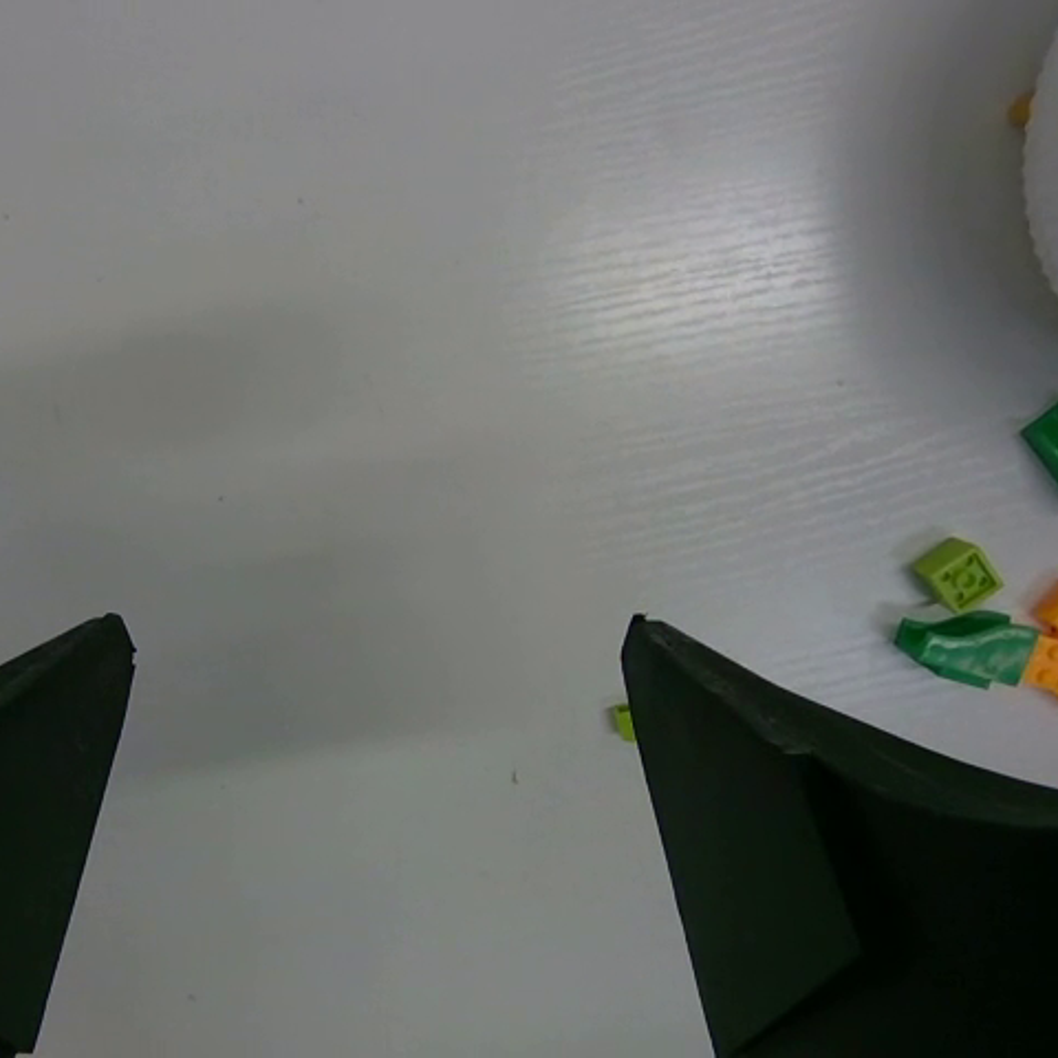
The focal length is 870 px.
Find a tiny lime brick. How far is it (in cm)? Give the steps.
Pixel: (959, 574)
Opposite edges: (936, 547), (983, 602)
Apparent size = √((983 − 936)² + (602 − 547)²) = 72 px
Physical size ≈ 2.1 cm
Distance from the camera = focal length × physical size / apparent size = 870 × 2.1 / 72 = 25.4 cm
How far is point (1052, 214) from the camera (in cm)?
21.5
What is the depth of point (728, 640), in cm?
27.4
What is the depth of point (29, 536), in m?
0.277
